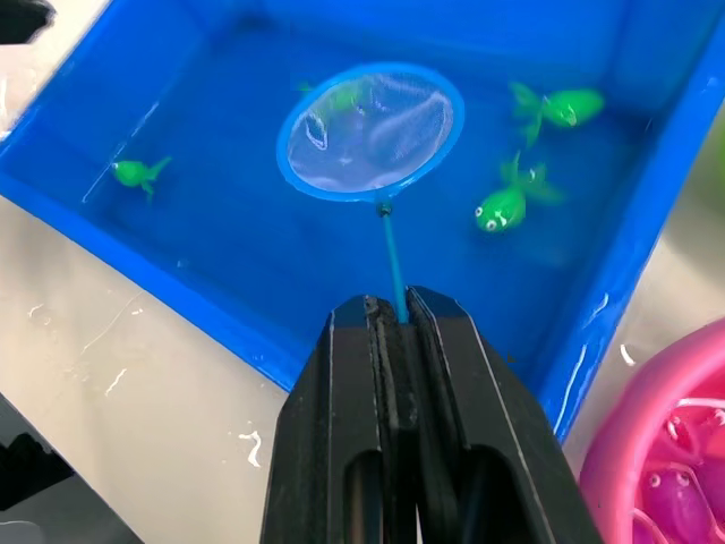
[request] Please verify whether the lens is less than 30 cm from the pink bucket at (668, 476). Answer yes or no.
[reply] yes
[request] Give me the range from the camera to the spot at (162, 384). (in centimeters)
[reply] 26
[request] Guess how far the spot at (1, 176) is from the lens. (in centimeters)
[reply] 23
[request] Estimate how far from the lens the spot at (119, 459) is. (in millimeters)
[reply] 249
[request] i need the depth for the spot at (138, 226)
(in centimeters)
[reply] 29
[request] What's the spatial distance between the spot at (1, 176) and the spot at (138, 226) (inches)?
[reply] 3
